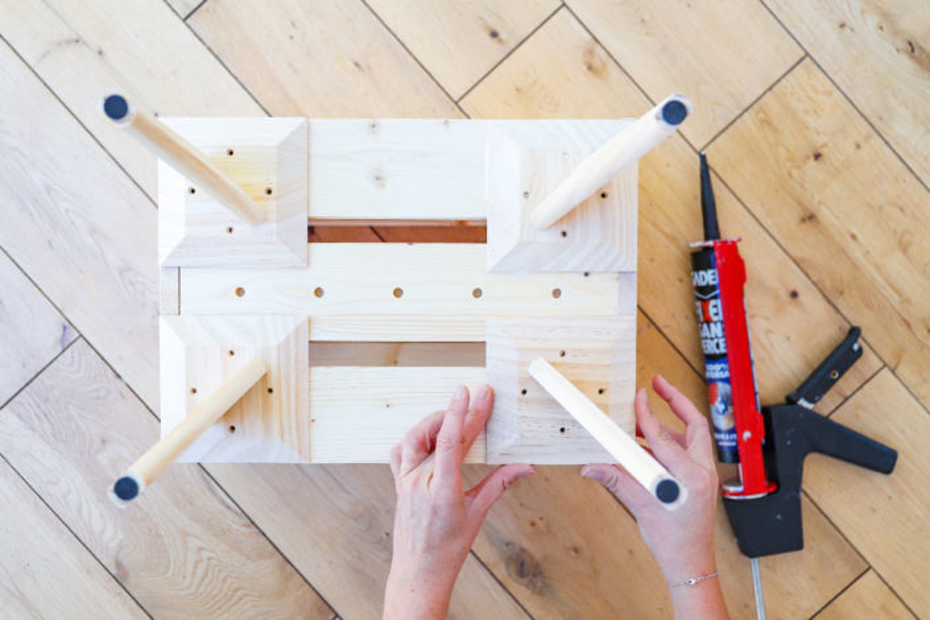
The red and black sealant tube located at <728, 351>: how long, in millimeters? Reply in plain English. Along its longest axis, the red and black sealant tube located at <728, 351> measures 298 millimeters.
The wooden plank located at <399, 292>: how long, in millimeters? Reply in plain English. Along its longest axis, the wooden plank located at <399, 292> measures 333 millimeters.
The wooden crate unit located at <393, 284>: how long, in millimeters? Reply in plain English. Along its longest axis, the wooden crate unit located at <393, 284> measures 354 millimeters.
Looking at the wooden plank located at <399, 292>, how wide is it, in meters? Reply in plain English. The physical width of the wooden plank located at <399, 292> comes out to 0.071 meters.
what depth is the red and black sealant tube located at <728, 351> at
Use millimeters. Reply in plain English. Measured from the camera, the red and black sealant tube located at <728, 351> is 656 millimeters away.
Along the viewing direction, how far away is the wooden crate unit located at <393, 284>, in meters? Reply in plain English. The distance from the camera to the wooden crate unit located at <393, 284> is 0.576 meters.
